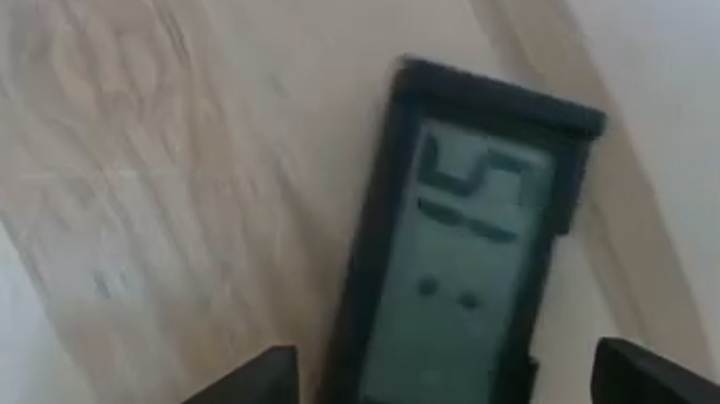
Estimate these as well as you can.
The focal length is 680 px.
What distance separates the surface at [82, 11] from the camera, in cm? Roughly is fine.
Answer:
about 12 centimetres
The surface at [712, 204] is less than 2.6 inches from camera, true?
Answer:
no
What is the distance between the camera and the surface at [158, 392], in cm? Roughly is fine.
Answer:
about 12 centimetres
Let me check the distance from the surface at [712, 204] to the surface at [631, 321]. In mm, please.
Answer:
about 27 millimetres
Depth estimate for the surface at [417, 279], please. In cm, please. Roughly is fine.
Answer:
about 11 centimetres
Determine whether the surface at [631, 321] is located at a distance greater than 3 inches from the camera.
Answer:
yes
